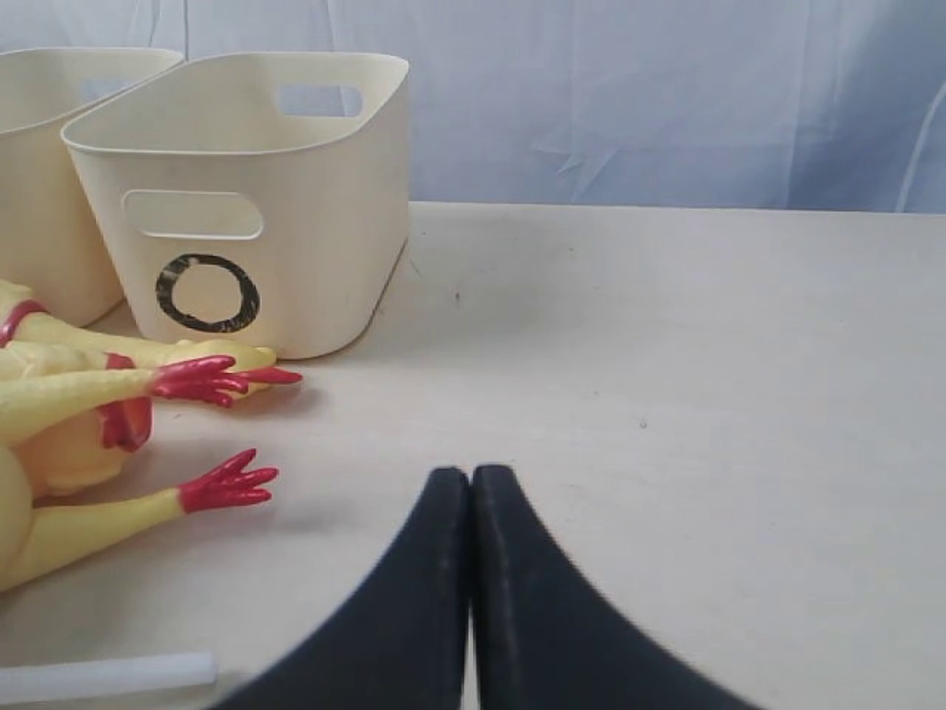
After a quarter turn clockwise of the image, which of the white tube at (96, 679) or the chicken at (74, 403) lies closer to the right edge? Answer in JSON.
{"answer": "the chicken"}
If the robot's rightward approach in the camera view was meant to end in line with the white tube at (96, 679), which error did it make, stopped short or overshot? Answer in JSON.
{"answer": "overshot"}
